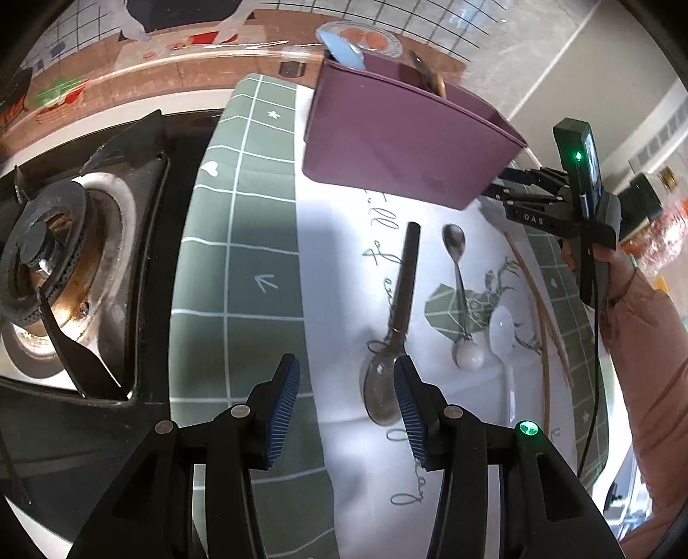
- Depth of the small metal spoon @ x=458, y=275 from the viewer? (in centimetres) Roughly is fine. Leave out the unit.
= 22
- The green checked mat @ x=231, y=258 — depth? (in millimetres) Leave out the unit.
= 154
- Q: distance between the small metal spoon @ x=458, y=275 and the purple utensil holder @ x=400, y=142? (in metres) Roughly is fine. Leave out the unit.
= 0.12
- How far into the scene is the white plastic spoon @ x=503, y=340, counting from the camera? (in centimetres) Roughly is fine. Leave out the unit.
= 21
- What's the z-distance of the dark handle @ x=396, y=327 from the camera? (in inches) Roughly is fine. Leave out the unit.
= 7
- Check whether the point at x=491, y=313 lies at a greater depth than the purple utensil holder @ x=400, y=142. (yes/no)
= yes
